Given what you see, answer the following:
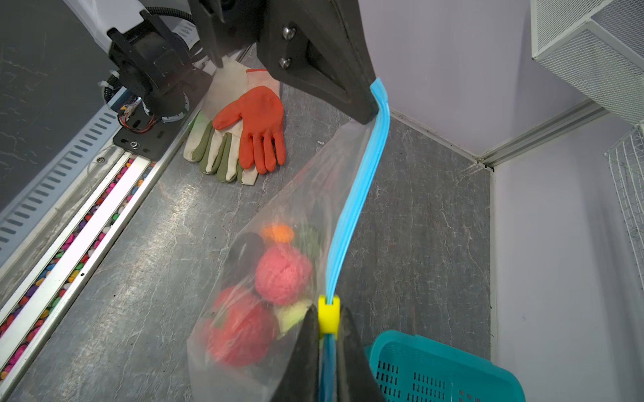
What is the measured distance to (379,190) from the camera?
506mm

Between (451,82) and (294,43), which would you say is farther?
(451,82)

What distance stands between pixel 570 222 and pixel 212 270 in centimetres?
68.5

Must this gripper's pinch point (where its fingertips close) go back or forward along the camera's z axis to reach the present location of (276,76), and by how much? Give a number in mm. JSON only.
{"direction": "forward", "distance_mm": 63}

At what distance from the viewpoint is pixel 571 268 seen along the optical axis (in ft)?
1.41

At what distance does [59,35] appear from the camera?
0.40 m

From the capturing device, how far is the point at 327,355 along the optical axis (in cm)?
8.2

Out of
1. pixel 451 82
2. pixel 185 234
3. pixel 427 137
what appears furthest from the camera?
pixel 427 137

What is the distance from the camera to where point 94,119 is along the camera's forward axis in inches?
14.81

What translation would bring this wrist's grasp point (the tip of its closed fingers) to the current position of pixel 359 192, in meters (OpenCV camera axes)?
(0.017, -0.051, 0.012)

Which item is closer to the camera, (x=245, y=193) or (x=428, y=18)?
(x=245, y=193)

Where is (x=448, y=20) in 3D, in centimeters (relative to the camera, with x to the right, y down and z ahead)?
(24.3, -32.0, 44.7)

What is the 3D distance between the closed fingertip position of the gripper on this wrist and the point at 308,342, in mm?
23

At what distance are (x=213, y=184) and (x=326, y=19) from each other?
1.173 feet

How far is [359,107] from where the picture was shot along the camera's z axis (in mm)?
135

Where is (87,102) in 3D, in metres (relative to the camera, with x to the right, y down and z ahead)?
(-0.401, -0.143, 0.380)

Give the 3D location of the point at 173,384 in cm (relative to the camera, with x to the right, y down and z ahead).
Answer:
(-20.5, 24.0, 30.5)

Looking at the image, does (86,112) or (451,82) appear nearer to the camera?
(86,112)

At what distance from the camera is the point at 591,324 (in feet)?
1.25

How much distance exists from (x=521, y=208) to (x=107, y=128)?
2.870 ft

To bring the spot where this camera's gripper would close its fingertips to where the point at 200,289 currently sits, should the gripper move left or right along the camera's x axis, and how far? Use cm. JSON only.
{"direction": "left", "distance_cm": 19.1}

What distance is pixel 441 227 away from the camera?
0.53 meters

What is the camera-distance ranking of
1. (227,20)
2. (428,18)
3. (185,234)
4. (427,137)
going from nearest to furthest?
(227,20)
(185,234)
(428,18)
(427,137)

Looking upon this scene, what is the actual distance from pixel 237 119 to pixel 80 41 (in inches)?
11.84

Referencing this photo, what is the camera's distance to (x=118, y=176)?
36.6cm

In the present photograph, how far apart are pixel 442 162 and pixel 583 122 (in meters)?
0.29

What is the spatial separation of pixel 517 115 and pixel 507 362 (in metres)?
0.52
